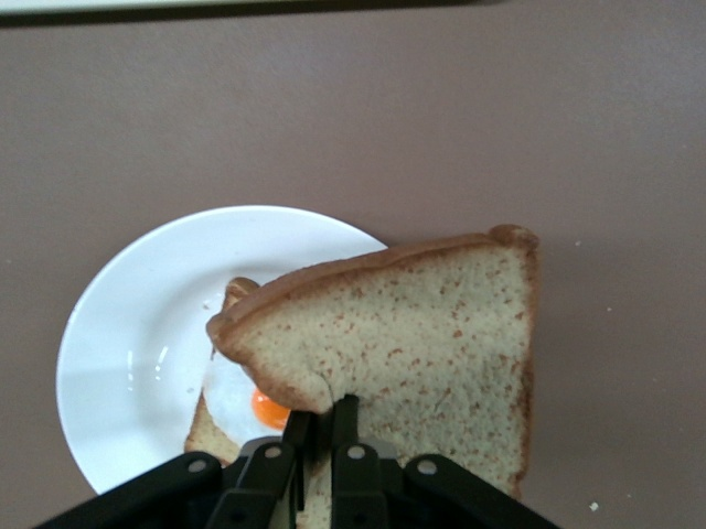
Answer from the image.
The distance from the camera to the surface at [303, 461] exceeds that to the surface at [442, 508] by 0.031 m.
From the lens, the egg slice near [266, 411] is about 0.182 m away.
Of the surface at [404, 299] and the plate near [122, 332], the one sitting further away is the plate near [122, 332].
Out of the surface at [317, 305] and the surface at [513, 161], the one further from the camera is the surface at [513, 161].
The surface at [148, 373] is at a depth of 0.249 m.
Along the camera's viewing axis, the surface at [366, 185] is 0.248 m out.
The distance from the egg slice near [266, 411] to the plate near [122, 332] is 0.107 m.
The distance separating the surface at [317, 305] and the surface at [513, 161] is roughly 0.166 m.
